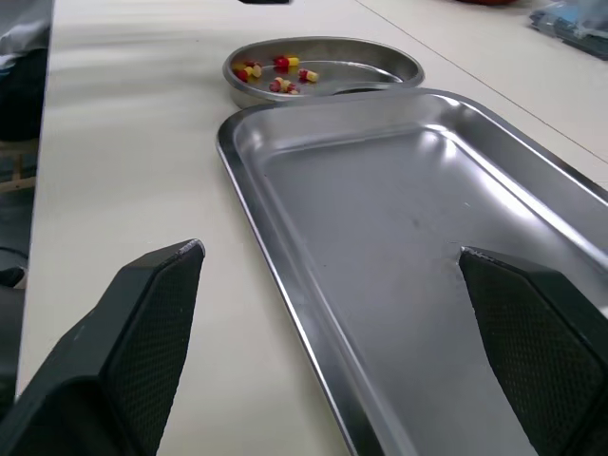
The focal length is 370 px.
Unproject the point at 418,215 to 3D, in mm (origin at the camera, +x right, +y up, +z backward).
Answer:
(75, 11, -236)

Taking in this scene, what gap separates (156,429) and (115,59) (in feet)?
1.285

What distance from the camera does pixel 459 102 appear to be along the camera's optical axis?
0.946ft

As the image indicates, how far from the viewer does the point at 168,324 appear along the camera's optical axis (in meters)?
0.074

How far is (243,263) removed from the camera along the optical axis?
199 mm

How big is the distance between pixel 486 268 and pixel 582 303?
0.024 meters

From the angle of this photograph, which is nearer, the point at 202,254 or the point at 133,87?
the point at 202,254

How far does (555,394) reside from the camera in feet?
0.212

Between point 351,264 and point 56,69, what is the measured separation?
34.0 centimetres

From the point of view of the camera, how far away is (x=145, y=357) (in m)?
0.064

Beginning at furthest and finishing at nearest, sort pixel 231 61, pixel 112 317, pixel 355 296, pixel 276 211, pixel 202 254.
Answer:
pixel 231 61
pixel 276 211
pixel 355 296
pixel 202 254
pixel 112 317

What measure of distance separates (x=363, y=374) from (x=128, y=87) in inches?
12.24

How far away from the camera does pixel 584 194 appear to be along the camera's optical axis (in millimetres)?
225

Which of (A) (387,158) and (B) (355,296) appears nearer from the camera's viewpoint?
(B) (355,296)

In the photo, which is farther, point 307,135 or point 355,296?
point 307,135

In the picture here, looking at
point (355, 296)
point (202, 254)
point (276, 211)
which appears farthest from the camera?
point (276, 211)

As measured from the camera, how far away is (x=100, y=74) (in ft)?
1.115

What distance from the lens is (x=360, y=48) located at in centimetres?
36.3

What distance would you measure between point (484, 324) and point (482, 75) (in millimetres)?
407

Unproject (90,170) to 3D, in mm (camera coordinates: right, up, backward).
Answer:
(-143, 42, -249)

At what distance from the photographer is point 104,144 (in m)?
0.270

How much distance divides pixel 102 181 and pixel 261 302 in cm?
14.4

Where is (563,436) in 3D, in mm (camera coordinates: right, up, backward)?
(46, -35, -63)
